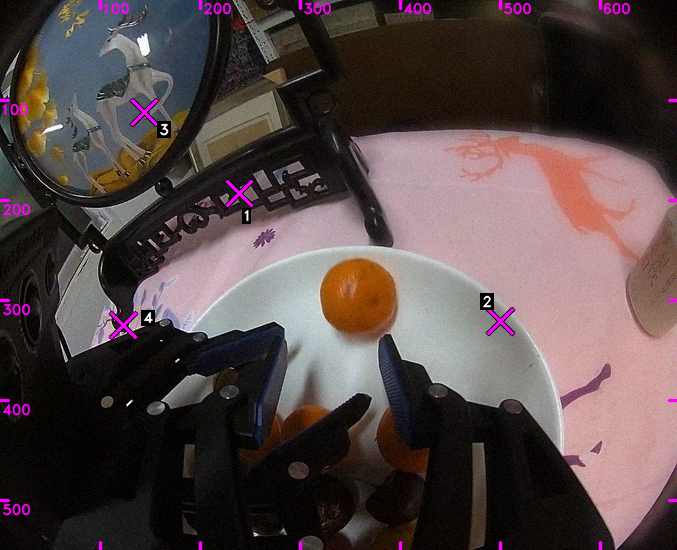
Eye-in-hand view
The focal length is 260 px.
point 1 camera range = 24.1 centimeters
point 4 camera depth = 28.3 centimeters
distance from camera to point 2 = 11.3 centimeters
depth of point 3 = 15.2 centimeters
